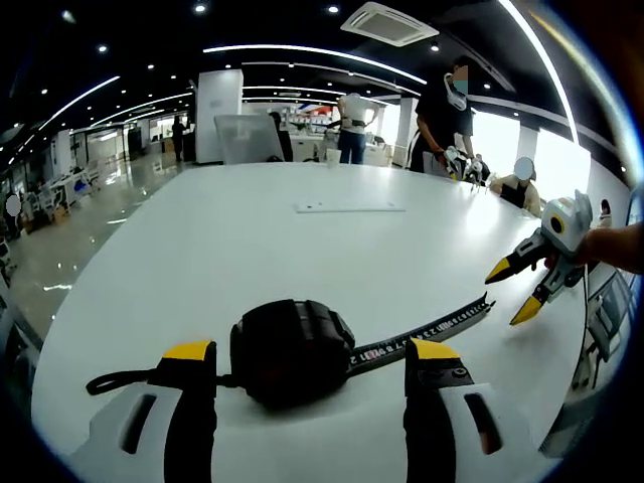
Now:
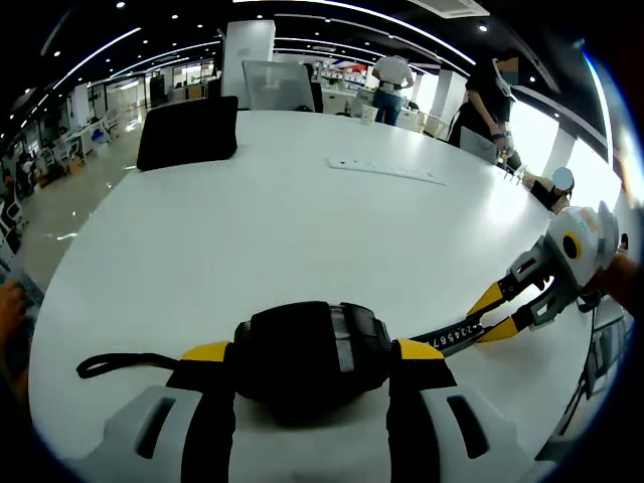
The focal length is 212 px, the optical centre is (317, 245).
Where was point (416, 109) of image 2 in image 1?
[382, 142]
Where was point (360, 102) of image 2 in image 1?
[326, 145]
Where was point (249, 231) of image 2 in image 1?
[230, 270]
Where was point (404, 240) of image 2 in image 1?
[366, 264]
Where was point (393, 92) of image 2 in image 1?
[357, 130]
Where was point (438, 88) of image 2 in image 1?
[400, 117]
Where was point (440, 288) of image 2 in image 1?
[403, 297]
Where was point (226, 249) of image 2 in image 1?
[213, 284]
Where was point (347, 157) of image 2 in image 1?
[313, 201]
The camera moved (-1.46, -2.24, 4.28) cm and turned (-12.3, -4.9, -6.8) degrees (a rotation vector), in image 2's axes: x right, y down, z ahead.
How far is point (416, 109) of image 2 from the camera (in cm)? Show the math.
Same point in image 1: (382, 142)
Lens distortion: too large to triangulate
Depth: about 349.1 cm
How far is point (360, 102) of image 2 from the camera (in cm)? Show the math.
Same point in image 1: (326, 145)
Lens distortion: too large to triangulate
Depth: about 230.3 cm
